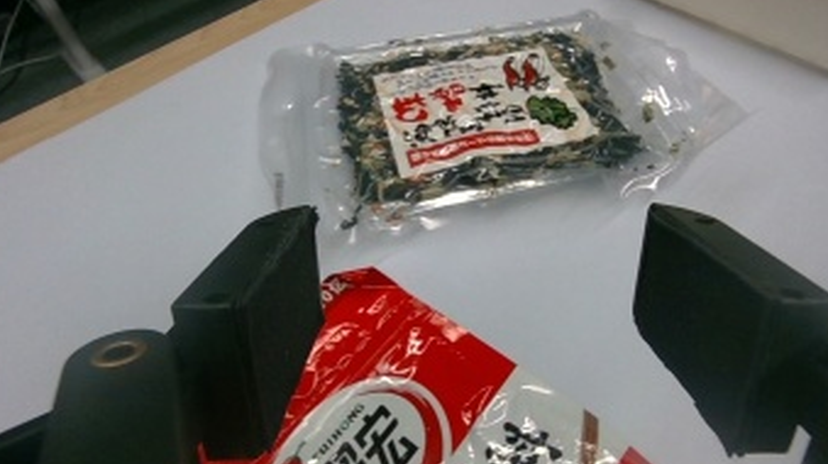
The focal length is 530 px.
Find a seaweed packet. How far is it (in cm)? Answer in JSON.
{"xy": [416, 125], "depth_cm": 32.0}
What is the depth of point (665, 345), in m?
0.098
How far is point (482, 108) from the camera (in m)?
0.325
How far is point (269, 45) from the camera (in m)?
0.402
